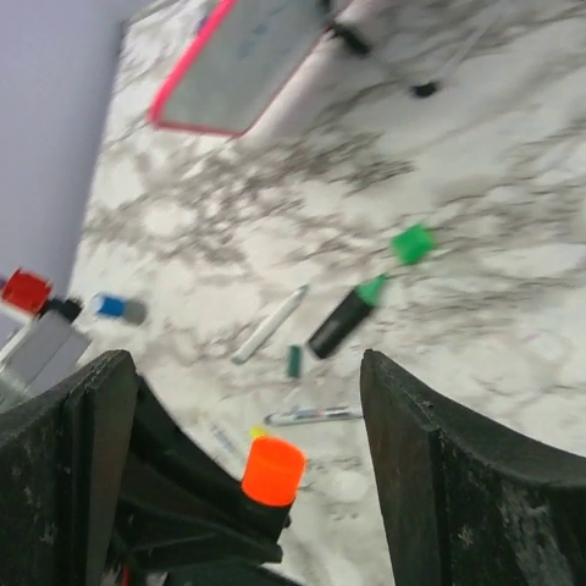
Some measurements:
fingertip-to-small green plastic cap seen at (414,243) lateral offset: right: 0.132 m
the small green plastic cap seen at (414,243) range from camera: 0.446 m
